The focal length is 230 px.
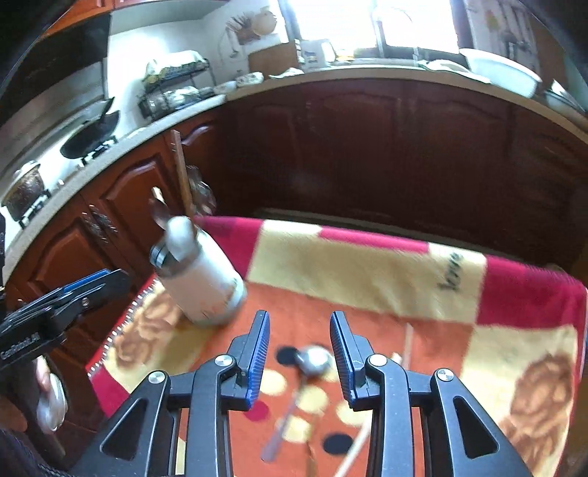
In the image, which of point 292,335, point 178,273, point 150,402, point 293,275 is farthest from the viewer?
point 293,275

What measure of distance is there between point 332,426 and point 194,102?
1547 millimetres

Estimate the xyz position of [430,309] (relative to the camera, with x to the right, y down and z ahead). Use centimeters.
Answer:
(16.7, 6.0, 24.2)

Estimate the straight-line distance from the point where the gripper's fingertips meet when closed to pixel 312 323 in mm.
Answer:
166

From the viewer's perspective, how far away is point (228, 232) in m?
0.393

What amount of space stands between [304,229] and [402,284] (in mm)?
161

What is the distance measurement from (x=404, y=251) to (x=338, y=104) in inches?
28.68

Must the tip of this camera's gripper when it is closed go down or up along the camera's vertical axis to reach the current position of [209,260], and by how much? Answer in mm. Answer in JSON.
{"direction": "up", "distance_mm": 37}

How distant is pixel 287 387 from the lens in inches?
9.28

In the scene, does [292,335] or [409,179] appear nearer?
[292,335]

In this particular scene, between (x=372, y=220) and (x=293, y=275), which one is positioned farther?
(x=372, y=220)

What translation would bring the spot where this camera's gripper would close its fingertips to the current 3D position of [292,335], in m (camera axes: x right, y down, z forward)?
(-0.005, 0.060, 0.154)

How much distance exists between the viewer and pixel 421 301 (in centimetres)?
25.0

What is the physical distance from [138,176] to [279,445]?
88.8 centimetres

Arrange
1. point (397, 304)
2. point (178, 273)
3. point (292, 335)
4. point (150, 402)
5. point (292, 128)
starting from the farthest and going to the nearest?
point (292, 128) → point (292, 335) → point (397, 304) → point (178, 273) → point (150, 402)

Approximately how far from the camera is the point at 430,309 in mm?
242

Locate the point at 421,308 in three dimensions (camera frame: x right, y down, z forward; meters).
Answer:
(0.156, 0.059, 0.248)

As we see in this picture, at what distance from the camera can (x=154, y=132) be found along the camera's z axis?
0.622m

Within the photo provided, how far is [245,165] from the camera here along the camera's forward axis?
1.151m

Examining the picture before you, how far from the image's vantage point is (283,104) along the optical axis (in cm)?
79.2

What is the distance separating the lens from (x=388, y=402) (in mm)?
55

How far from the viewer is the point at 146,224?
73.3 centimetres

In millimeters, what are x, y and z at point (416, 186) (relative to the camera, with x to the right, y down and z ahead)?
(497, -309, 807)

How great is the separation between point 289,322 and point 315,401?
0.112m

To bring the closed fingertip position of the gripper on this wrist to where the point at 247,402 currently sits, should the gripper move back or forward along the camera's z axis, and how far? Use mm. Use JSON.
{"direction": "back", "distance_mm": 65}

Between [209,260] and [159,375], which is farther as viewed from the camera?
[209,260]

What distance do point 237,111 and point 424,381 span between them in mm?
1178
